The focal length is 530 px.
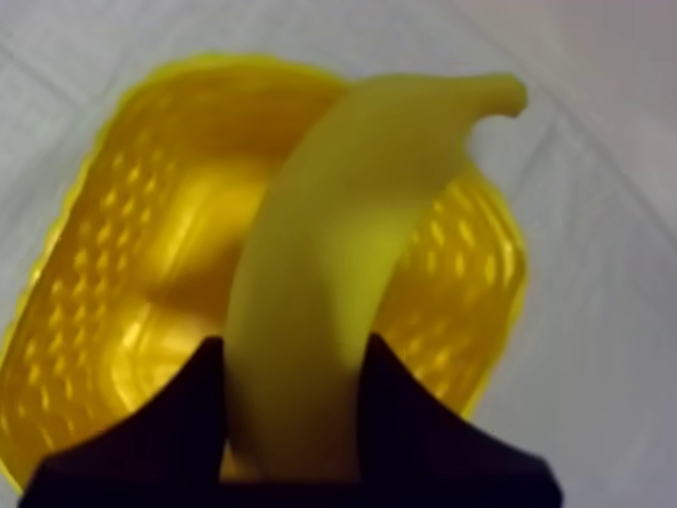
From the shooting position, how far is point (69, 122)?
25.8 cm

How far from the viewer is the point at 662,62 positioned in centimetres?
35.1

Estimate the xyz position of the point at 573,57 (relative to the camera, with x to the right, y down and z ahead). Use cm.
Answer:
(16.9, -14.0, 33.0)

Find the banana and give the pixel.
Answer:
[343,243]

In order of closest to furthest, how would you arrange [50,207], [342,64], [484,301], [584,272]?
[484,301] → [50,207] → [342,64] → [584,272]

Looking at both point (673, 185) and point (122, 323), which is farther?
point (673, 185)

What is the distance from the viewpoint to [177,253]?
0.272 metres

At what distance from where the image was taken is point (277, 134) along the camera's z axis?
0.811 ft

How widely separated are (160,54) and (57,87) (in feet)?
0.205

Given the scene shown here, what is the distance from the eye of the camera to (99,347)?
9.99 inches

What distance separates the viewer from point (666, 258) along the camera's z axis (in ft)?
1.176

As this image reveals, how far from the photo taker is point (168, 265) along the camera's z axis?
0.271 meters

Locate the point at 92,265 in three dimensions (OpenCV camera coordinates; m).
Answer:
(-0.107, 0.005, 0.212)

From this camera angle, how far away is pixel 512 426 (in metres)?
0.328

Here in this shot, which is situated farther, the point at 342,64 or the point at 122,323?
the point at 342,64

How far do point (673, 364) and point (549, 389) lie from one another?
13.6 cm

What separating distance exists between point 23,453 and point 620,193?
39.7 cm

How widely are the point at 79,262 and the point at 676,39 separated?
1.524 feet
